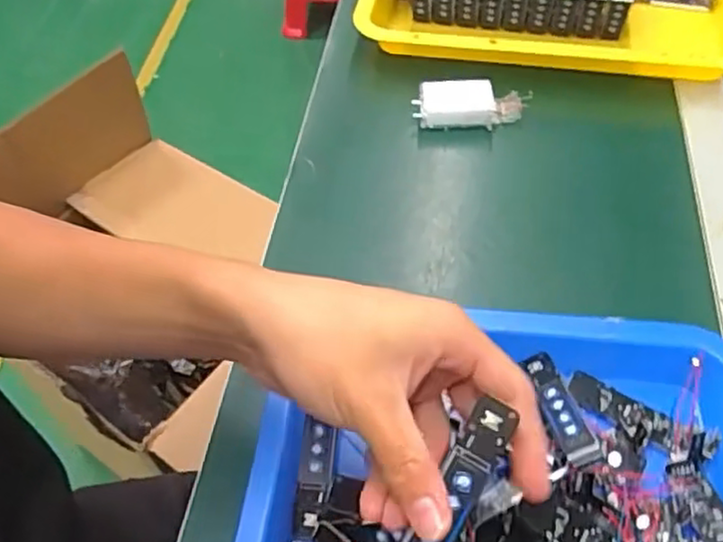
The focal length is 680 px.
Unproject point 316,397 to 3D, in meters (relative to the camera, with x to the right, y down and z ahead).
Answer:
(-0.018, 0.050, 0.272)

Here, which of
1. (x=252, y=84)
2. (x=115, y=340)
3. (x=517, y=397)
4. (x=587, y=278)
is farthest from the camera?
(x=252, y=84)

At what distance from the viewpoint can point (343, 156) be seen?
53.2cm

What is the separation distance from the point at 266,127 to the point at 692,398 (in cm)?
196.5

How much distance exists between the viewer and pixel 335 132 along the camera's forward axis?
0.550 m

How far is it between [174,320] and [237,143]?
6.778ft

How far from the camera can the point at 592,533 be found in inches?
12.81

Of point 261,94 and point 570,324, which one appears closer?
point 570,324

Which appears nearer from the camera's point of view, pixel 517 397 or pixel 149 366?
pixel 517 397

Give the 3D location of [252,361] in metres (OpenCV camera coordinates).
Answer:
(-0.048, 0.040, 0.299)

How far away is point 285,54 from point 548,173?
167.1 centimetres

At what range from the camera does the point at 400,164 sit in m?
0.526

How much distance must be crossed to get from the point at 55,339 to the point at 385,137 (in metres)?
0.300

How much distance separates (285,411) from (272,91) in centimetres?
190.6

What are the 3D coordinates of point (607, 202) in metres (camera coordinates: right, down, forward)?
(0.176, -0.049, 0.491)

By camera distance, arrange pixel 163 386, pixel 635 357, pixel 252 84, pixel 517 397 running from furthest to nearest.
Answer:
pixel 252 84
pixel 163 386
pixel 635 357
pixel 517 397

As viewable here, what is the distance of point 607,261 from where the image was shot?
1.510 feet

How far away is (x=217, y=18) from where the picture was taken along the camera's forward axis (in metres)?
2.186

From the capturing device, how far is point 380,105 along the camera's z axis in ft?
1.869

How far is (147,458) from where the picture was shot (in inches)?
29.12

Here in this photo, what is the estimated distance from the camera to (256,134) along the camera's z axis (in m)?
2.242

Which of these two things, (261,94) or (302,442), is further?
(261,94)

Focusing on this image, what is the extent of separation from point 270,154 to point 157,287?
6.626 feet
